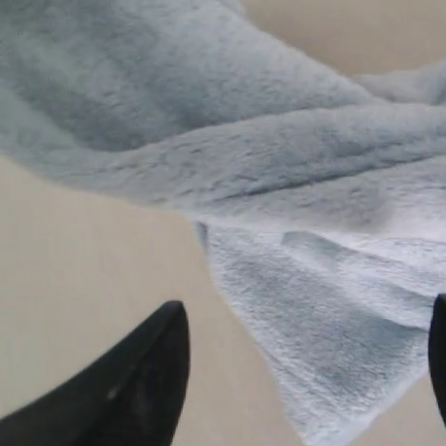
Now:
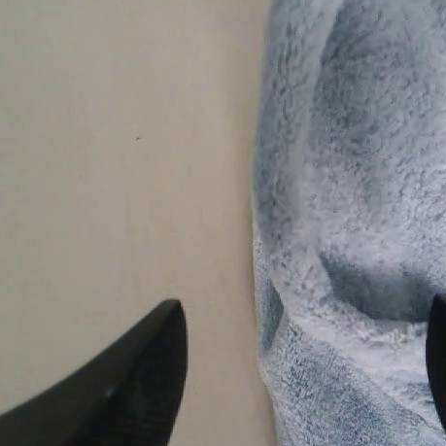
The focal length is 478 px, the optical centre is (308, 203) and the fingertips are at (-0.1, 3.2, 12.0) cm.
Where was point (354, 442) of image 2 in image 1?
[311, 314]
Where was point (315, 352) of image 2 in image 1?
[249, 254]
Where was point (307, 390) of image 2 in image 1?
[242, 286]
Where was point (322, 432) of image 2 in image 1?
[267, 316]
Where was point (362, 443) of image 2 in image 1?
[320, 313]
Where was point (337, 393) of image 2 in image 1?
[285, 280]
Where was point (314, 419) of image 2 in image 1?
[256, 307]
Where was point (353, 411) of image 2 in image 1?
[306, 290]
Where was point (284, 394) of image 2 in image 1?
[228, 298]
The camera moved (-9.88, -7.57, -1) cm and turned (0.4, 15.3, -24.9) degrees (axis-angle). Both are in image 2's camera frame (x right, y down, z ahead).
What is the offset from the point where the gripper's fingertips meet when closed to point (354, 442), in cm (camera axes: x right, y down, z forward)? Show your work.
Same point in image 1: (311, 314)
Lens distortion: small
Without the rotation = (311, 314) rotated by (-0.4, -15.3, 24.9) degrees = (133, 285)
Parallax in x = 133 − 354 = -221 px
Pixels from centre = 133 − 308 = -175 px
Depth = (focal length × move right − pixels from centre × move ahead) / parallax = (478 × (-9.88) − (-175) × (-1)) / (-221) = (-4722.64 − 175) / (-221) = -4897.64 / (-221) = 22.2 cm
Right of the camera = (x − centre x) × depth / focal length = (354 − 308) × 22.2 / 478 = 2.1 cm
Down from the camera = (y − centre y) × depth / focal length = (442 − 203) × 22.2 / 478 = 11.1 cm
Offset = (right, down, depth) − fingertips = (2.1, 11.1, 22.2) − (-0.1, 3.2, 12.0) = (2.2, 7.9, 10.2) cm
Between the fingers? no
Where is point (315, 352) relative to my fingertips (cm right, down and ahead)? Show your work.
Same point in image 1: (249, 254)
Lens distortion: small
Without the rotation = (249, 254) rotated by (-0.4, -15.3, 24.9) degrees = (97, 201)
Parallax in x = 97 − 315 = -218 px
Pixels from centre = 97 − 308 = -211 px
Depth = (focal length × move right − pixels from centre × move ahead) / parallax = (478 × (-9.88) − (-211) × (-1)) / (-218) = (-4722.64 − 211) / (-218) = -4933.64 / (-218) = 22.6 cm
Right of the camera = (x − centre x) × depth / focal length = (315 − 308) × 22.6 / 478 = 0.3 cm
Down from the camera = (y − centre y) × depth / focal length = (352 − 203) × 22.6 / 478 = 7.0 cm
Offset = (right, down, depth) − fingertips = (0.3, 7.0, 22.6) − (-0.1, 3.2, 12.0) = (0.4, 3.8, 10.6) cm
Between the fingers? no
